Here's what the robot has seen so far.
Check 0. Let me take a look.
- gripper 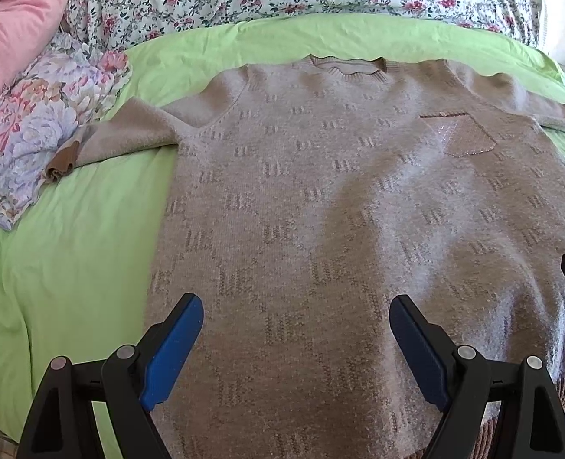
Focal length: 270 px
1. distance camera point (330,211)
About 21.6 centimeters.
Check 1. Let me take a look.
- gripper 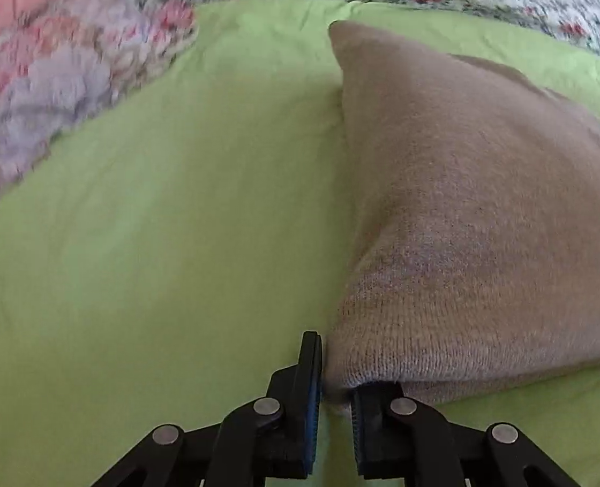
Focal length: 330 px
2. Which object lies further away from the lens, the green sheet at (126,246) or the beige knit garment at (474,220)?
The green sheet.
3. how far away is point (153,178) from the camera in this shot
About 24.4 centimeters.
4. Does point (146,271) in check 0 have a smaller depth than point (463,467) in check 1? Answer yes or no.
No.
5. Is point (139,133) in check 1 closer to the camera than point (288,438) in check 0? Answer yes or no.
No.
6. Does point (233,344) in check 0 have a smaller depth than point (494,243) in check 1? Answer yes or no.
No.
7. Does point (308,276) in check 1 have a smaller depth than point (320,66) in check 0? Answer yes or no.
Yes.
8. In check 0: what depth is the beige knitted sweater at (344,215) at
About 21.0 centimeters.
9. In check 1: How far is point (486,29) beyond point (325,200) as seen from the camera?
About 21.3 centimeters.
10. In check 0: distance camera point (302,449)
About 11.5 centimeters.
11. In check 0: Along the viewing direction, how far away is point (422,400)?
About 12.2 centimeters.
